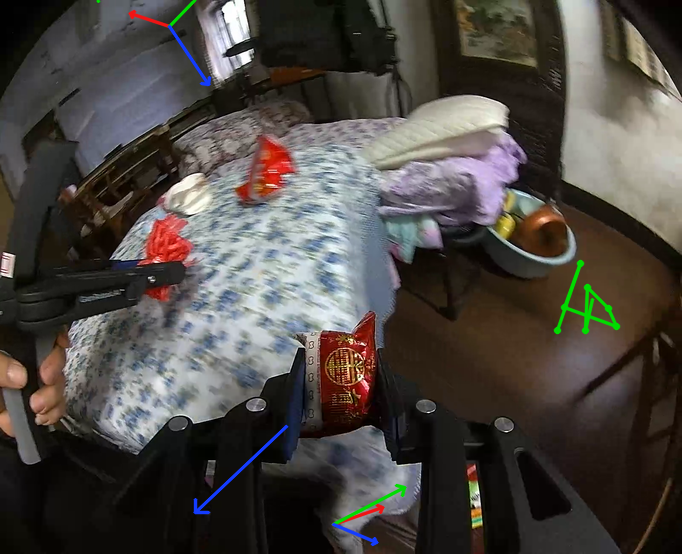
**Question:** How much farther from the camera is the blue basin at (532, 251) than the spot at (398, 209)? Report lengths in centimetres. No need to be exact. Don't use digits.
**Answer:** Twelve centimetres.

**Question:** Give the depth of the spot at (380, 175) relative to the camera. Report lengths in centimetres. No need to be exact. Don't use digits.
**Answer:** Fifty-four centimetres.

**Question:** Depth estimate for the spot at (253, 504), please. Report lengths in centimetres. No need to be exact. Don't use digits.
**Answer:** Four centimetres.

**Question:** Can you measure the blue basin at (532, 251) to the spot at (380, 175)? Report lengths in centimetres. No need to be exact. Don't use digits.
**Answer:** Fifty-four centimetres.

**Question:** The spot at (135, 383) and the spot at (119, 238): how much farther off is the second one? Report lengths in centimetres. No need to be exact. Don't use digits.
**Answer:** Eighty-eight centimetres.

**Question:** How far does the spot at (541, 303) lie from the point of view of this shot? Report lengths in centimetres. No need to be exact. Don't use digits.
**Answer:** Sixty-seven centimetres.

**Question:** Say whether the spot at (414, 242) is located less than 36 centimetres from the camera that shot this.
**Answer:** No.

